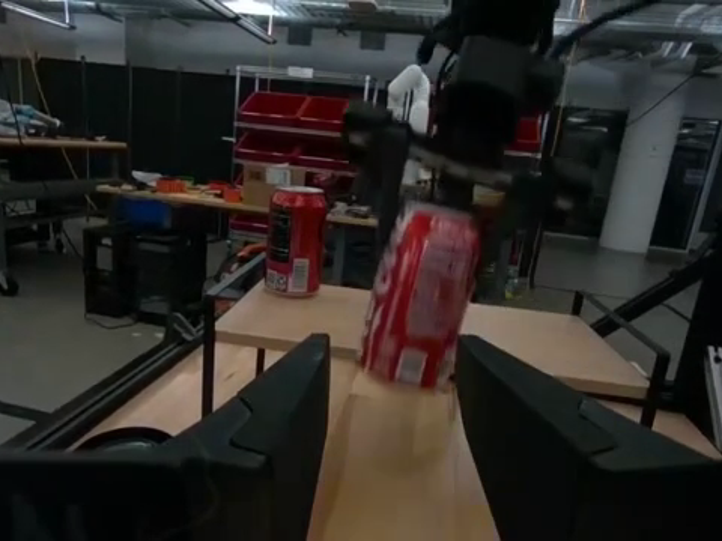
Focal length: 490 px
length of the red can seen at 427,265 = 11.6 cm.
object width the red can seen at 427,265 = 6.3 cm.
